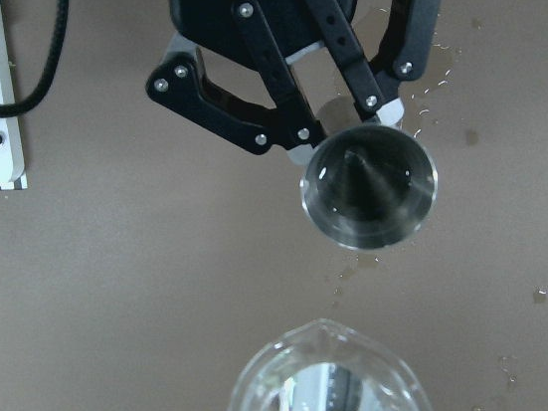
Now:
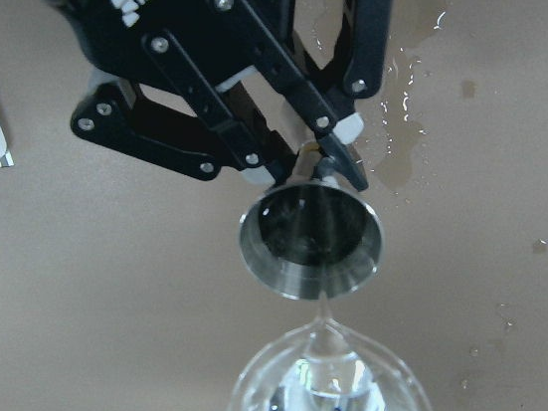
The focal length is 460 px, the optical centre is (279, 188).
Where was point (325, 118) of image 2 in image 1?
[374, 98]
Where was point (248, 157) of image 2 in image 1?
[300, 132]
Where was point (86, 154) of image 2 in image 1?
[102, 181]
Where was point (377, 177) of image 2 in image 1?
hidden
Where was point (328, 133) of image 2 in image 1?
[374, 115]
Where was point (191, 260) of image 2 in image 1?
[193, 297]
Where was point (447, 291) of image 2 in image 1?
[450, 340]
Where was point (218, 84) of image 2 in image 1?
[287, 56]
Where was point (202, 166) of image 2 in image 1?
[256, 139]
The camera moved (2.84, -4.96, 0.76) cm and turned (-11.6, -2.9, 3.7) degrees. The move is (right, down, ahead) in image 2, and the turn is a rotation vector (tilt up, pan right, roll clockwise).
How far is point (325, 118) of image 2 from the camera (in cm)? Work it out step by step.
Match in image 1: (374, 98)
Lens distortion: small
Without the rotation = (374, 98) rotated by (11.6, 2.9, -3.7) degrees = (396, -13)
Disparity in y = -13 - 118 = -131 px
Pixels from centre = -13 - 188 = -201 px
Depth = (focal length × move down - pixels from centre × move ahead) / disparity = (460 × (-4.96) - (-201) × 0.76) / (-131) = (-2281.6 - (-152.76)) / (-131) = -2128.84 / (-131) = 16.3 cm
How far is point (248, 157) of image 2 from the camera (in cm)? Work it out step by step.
Match in image 1: (300, 132)
Lens distortion: small
Without the rotation = (300, 132) rotated by (11.6, 2.9, -3.7) degrees = (318, 31)
Disparity in y = 31 - 157 = -126 px
Pixels from centre = 31 - 188 = -157 px
Depth = (focal length × move down - pixels from centre × move ahead) / disparity = (460 × (-4.96) - (-157) × 0.76) / (-126) = (-2281.6 - (-119.32)) / (-126) = -2162.28 / (-126) = 17.2 cm
